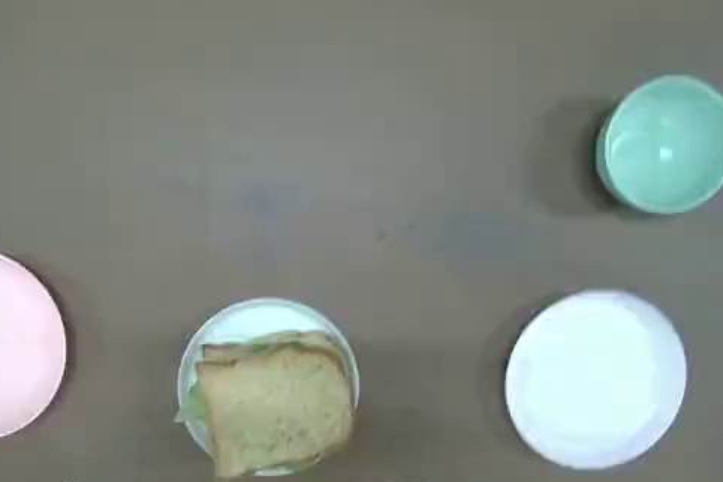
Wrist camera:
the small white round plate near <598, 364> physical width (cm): 18.2
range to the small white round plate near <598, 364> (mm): 597
